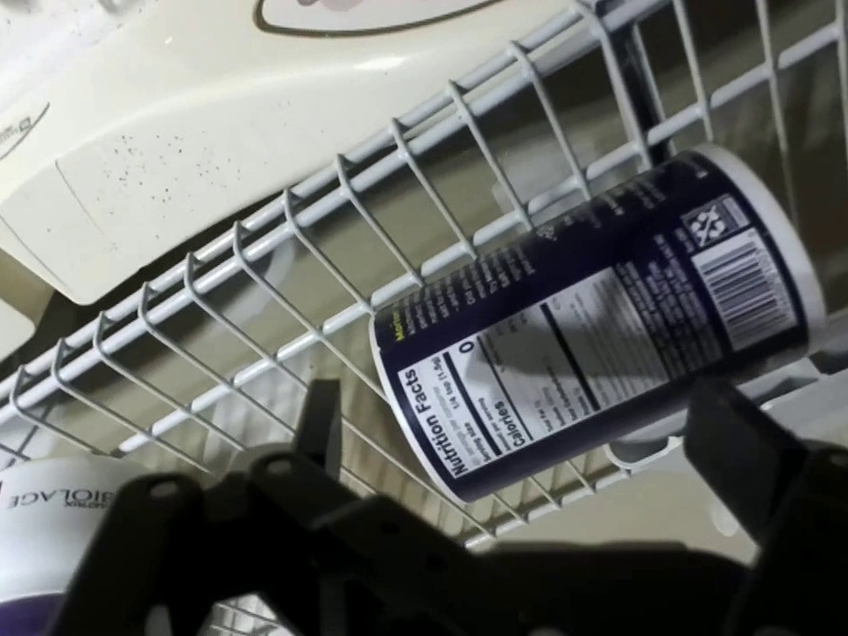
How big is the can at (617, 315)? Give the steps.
Real size: about 13.6 cm
Edges: (400, 424), (792, 228)
Apparent size = sqrt((792 - 400)^2 + (424 - 228)^2) = 438 px
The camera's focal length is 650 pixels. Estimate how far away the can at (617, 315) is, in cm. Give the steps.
Distance from the camera = focal length * real size / apparent size = 650 * 13.6 / 438 = 20.2 cm
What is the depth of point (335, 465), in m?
0.14
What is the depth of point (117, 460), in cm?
30.6
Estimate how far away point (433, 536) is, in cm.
9.0
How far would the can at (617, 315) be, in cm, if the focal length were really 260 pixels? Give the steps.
Distance from the camera = focal length * real size / apparent size = 260 * 13.6 / 438 = 8.1 cm
